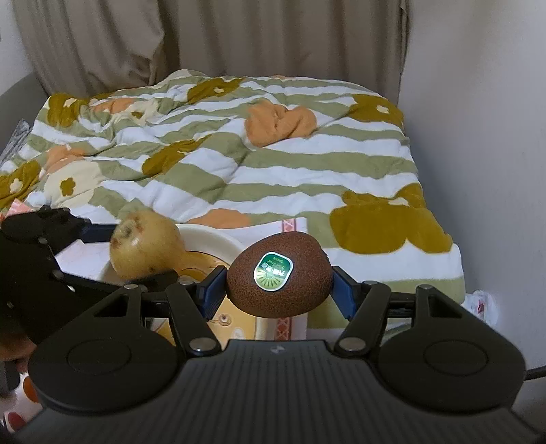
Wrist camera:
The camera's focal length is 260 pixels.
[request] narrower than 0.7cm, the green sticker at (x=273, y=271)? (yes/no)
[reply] No.
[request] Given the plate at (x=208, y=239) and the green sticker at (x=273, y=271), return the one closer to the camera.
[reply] green sticker
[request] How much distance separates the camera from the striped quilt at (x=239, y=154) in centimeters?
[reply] 67.9
